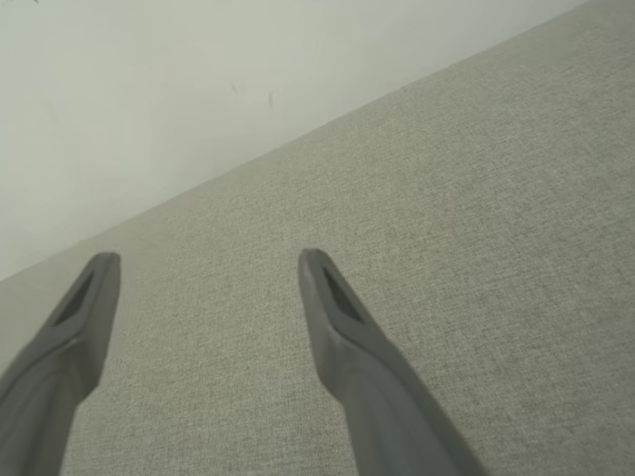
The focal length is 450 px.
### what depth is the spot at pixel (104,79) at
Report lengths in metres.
0.545 metres

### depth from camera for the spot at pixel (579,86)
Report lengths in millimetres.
286 millimetres

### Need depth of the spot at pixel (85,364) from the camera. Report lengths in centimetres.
7.8 centimetres

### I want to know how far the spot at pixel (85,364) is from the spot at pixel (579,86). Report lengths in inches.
11.9 inches

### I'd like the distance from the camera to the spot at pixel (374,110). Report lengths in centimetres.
40.2 centimetres

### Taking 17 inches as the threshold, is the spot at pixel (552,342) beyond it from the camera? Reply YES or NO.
NO

